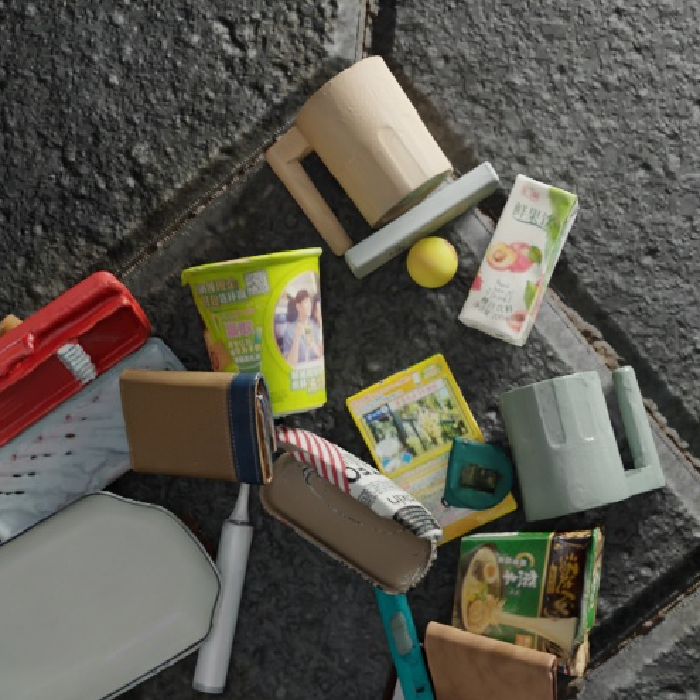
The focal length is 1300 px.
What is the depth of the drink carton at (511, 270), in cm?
102.6
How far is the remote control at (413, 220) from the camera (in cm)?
102.5
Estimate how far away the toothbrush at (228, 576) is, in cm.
106.2
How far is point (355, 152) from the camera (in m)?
0.98
